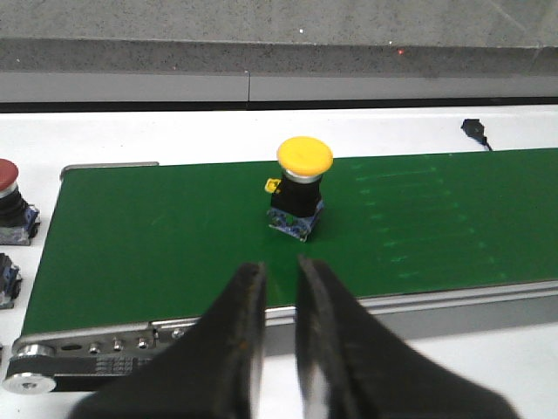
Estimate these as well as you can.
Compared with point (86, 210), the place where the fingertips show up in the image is lower.
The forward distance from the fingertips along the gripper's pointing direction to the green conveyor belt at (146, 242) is 7.4 inches.
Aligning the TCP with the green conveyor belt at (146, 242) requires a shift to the left.
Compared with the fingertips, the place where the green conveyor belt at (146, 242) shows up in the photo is higher.
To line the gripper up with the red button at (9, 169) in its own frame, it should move 8.4 inches left and 1.3 inches down.
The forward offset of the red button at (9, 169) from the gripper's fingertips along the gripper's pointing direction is 9.4 inches.
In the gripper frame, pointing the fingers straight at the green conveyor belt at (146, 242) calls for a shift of 3.8 inches left and 2.9 inches down.
